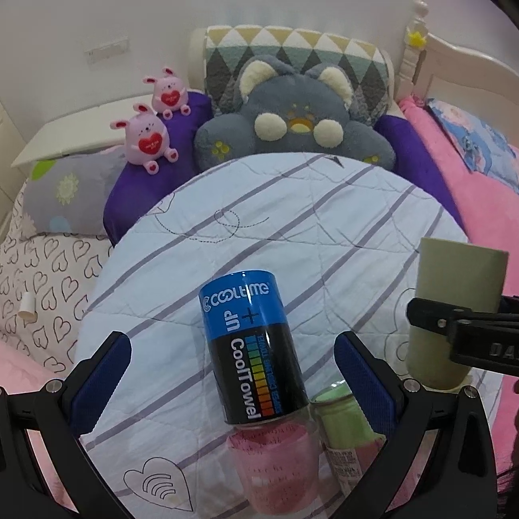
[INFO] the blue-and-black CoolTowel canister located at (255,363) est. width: 2.3 inches
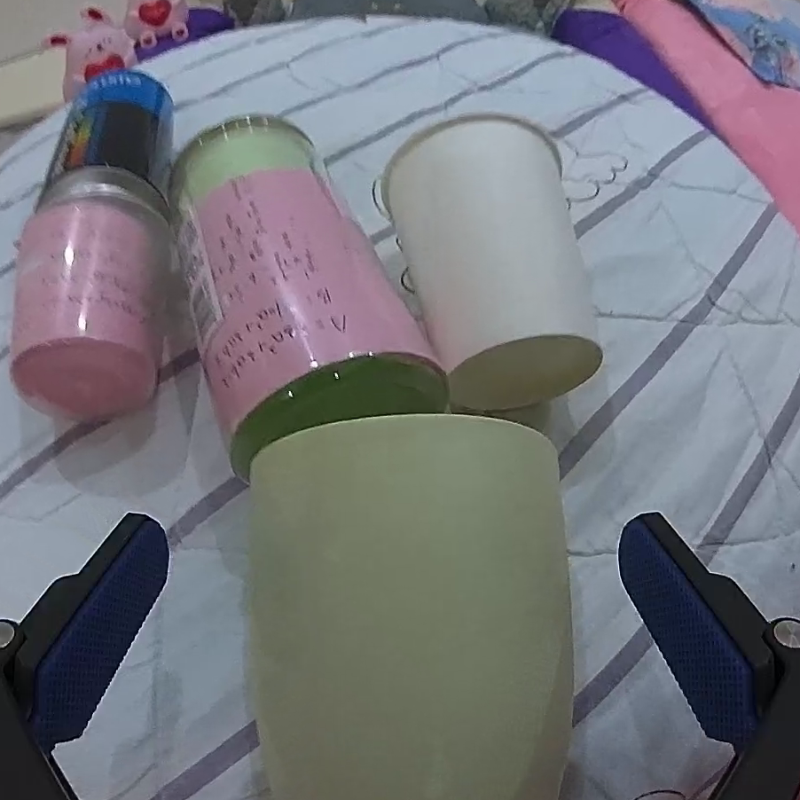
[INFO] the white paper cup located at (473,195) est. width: 2.2 inches
